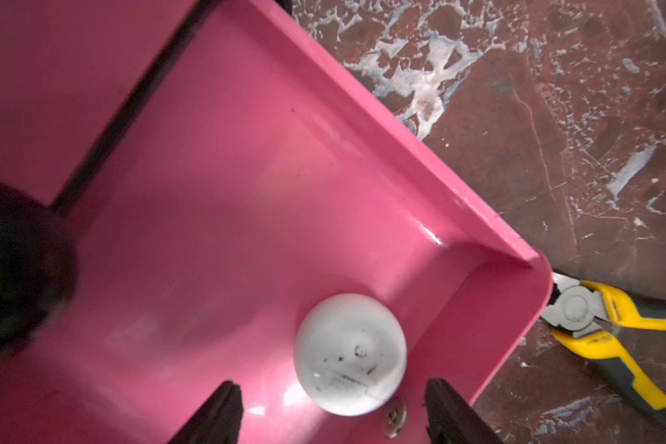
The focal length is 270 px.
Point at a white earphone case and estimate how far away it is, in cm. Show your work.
Location: (350, 354)
Opposite edges: (295, 350), (406, 359)
Apparent size = sqrt((406 - 295)**2 + (359 - 350)**2) = 111 px
True size ~ 4.7 cm
Depth = focal length * true size / apparent size = 270 * 4.7 / 111 = 11.4 cm
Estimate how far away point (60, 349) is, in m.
0.12
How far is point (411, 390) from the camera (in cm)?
11.8
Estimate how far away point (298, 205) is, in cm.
12.4
